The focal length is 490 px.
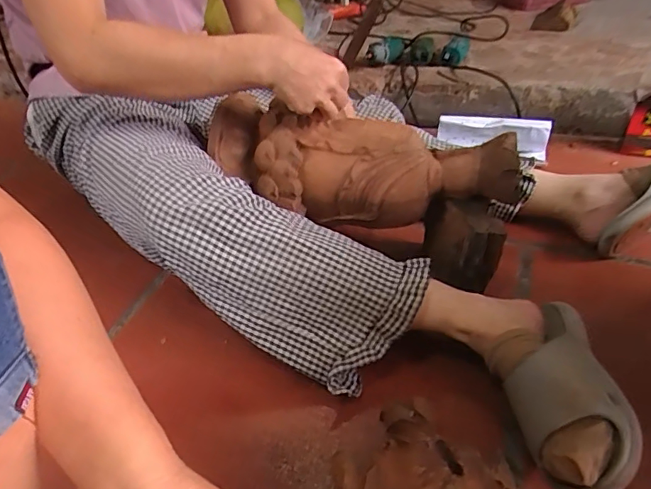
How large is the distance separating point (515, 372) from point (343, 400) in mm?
187

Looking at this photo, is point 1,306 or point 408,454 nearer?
point 1,306

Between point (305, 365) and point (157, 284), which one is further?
point (157, 284)

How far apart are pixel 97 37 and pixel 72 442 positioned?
45.3 cm

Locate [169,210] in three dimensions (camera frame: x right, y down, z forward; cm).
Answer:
(-16.4, -3.5, 50.8)

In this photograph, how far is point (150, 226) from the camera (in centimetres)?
51.4

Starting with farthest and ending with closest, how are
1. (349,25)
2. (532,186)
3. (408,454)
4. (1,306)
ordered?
(349,25)
(532,186)
(408,454)
(1,306)

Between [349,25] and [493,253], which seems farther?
[349,25]

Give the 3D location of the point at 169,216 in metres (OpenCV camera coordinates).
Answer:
(-0.165, -0.029, 0.508)

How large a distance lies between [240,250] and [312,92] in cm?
19.7

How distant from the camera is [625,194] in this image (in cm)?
71.9

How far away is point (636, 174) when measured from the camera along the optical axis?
2.371 ft

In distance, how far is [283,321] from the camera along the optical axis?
0.540m

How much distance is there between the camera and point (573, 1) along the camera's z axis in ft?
5.569

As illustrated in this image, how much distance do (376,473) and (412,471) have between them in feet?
0.100

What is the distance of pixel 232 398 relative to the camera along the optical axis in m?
0.562

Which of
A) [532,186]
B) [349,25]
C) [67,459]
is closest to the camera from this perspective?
[67,459]

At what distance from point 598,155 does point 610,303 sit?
0.447 m

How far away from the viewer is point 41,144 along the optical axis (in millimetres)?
716

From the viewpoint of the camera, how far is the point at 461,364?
1.917ft

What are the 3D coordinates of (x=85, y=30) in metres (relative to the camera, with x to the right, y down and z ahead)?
(-0.262, -0.233, 0.533)

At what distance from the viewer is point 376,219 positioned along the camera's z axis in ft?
2.187

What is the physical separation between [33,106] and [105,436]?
2.035ft
